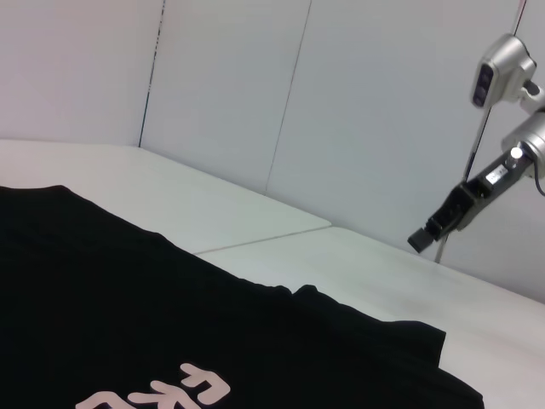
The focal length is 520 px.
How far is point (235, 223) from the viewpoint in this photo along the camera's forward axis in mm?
845

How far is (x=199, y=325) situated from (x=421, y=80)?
0.644m

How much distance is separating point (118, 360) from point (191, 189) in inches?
23.92

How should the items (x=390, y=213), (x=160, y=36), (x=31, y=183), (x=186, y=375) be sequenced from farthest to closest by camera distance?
(x=160, y=36) → (x=390, y=213) → (x=31, y=183) → (x=186, y=375)

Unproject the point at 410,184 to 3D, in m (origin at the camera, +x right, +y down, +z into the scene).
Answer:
(0.261, -0.043, 0.943)

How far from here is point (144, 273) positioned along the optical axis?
561 mm

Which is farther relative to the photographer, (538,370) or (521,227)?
(521,227)

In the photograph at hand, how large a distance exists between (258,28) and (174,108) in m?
0.271

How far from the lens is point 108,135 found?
1186 millimetres

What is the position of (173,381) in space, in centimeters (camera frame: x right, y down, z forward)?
(-7.0, 13.0, 39.2)

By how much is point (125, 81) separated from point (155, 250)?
2.179 ft

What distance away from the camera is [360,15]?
96.7 centimetres

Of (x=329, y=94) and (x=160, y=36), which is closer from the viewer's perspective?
(x=329, y=94)

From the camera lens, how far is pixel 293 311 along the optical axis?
1.785 ft

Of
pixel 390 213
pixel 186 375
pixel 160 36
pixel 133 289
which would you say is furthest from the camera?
pixel 160 36

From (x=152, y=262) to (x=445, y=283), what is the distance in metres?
0.470

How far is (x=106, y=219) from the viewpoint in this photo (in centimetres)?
69.4

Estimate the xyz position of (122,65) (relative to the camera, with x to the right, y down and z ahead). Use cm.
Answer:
(-31.9, -31.6, 115.3)

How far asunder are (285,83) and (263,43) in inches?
3.96

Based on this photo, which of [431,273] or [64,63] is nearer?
[431,273]

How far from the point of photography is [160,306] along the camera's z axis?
50.1 centimetres

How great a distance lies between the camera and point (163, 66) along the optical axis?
1205mm

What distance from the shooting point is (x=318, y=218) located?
1.022m
